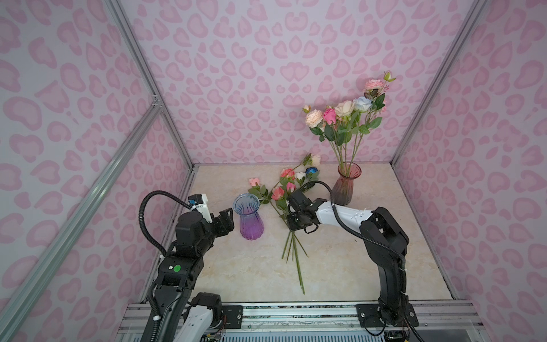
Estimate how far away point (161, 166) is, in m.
1.010
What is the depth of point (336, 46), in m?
0.823
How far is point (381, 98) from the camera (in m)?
0.813
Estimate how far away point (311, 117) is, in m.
0.792
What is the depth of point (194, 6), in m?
0.725
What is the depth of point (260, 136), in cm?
113.2
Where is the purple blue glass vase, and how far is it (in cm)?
(246, 205), 85.0 cm
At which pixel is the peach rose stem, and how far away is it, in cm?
(314, 118), 78.9 cm
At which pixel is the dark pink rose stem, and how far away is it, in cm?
(329, 116), 77.4 cm
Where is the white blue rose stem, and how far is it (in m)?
(364, 105), 0.799 m
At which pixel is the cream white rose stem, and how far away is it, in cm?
(344, 109), 79.5 cm
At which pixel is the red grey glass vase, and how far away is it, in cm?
(342, 190), 98.6 cm
